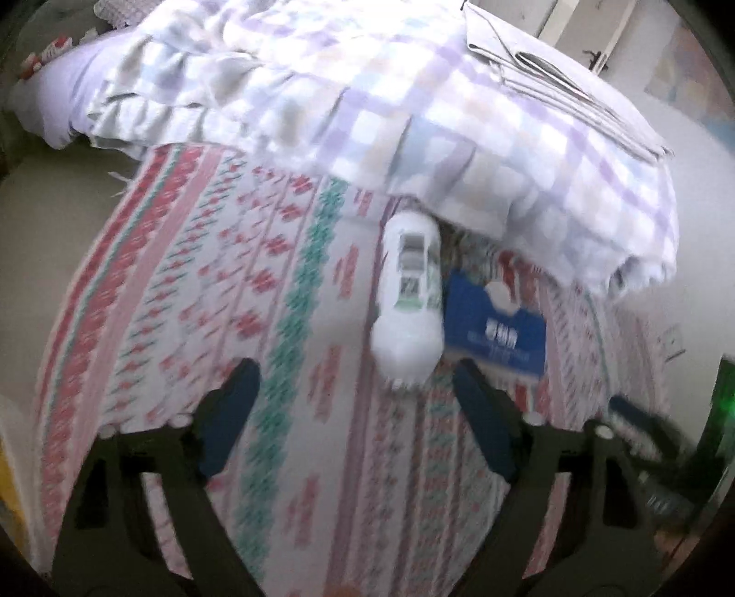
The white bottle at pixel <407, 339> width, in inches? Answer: 1.3
